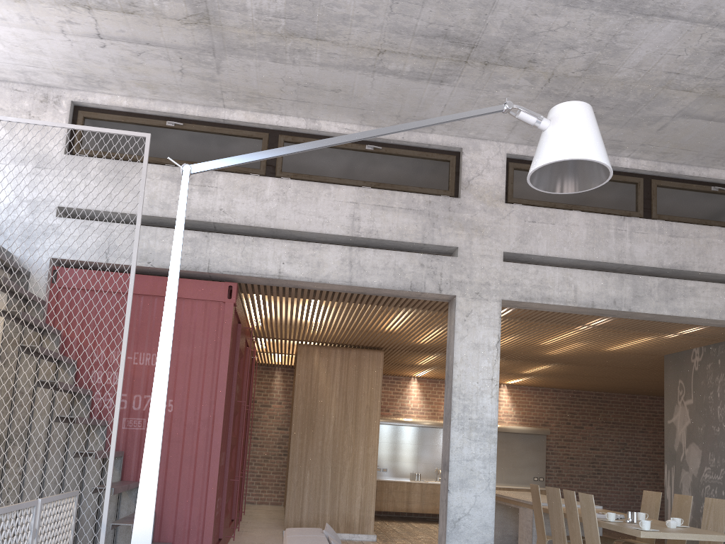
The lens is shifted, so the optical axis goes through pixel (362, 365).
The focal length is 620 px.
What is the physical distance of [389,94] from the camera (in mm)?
6396

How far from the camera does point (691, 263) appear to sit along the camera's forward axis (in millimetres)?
7330

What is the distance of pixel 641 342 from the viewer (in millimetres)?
8911

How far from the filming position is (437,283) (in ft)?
22.7

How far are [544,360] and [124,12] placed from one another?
8284mm

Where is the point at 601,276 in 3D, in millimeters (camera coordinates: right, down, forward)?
(2758, -1027, 7165)

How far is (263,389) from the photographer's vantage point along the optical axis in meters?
14.3

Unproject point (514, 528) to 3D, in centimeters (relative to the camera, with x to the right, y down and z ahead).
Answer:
(255, 274, 1043)

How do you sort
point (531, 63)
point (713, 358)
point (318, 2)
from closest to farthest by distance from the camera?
point (318, 2), point (531, 63), point (713, 358)

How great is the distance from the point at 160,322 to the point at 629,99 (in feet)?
17.4

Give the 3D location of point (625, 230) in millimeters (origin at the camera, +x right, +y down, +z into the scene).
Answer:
(3081, -1581, 7273)

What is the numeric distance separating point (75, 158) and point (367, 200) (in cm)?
314

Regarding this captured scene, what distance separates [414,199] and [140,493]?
5.23 m

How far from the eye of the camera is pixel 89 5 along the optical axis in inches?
210

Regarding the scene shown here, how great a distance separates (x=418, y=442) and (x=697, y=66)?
9.81m

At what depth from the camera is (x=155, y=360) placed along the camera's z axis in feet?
21.4

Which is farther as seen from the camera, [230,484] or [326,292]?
[230,484]

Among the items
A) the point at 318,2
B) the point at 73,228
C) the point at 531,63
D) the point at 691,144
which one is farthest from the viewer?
the point at 691,144

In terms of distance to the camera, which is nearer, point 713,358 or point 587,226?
point 587,226

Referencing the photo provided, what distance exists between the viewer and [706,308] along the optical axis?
23.9ft

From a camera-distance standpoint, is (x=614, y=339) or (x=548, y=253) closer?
(x=548, y=253)

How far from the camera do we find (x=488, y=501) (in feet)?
21.9

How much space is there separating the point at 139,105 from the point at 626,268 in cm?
582
